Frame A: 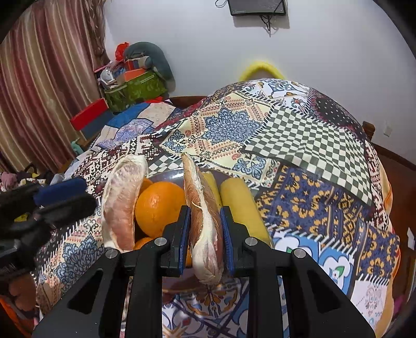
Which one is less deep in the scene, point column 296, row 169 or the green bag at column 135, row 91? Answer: point column 296, row 169
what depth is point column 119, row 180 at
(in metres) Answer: 0.165
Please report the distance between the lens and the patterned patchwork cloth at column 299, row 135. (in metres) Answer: 0.296
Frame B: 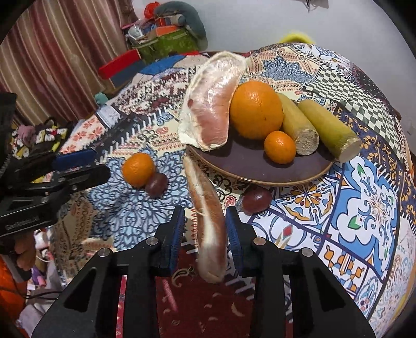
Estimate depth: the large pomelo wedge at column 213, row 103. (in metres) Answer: 0.148
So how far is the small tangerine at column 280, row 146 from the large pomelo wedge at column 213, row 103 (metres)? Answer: 0.076
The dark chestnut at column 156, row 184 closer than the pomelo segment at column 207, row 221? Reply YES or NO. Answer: NO
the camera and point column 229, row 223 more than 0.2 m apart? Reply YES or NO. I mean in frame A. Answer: NO
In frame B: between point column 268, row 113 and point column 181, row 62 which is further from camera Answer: point column 181, row 62
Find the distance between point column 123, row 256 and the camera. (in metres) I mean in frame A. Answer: 0.068
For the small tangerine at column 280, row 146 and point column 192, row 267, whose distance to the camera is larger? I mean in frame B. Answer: small tangerine at column 280, row 146
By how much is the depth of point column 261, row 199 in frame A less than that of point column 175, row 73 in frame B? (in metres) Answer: 0.085
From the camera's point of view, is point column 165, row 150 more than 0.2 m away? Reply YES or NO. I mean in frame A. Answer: YES
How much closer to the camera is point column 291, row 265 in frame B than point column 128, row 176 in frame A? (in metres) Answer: 0.106
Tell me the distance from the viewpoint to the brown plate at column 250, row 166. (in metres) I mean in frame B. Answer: 0.155
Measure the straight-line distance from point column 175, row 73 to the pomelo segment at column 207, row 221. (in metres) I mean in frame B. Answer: 0.327
